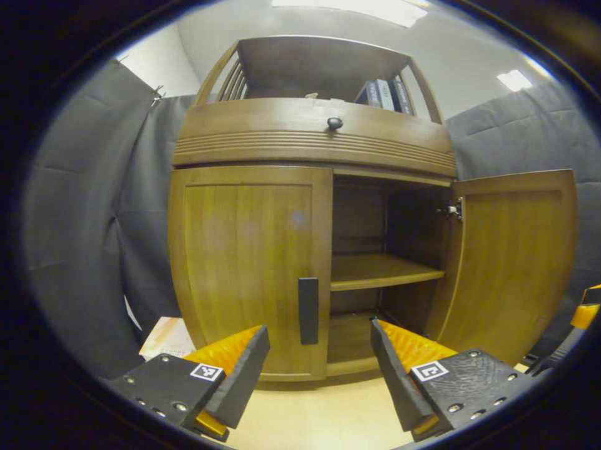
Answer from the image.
Depth check: which is nearer the camera, pixel (414,352) or the shoe cabinet at (319,206)?
A) the shoe cabinet at (319,206)
B) pixel (414,352)
B)
Let me know the depth of pixel (233,153).
A) 0.194 m
B) 0.312 m
B)
Looking at this photo, what's the depth of the shelf at (382,272)?
A) 0.651 m
B) 1.619 m
C) 0.412 m
D) 1.026 m
C)
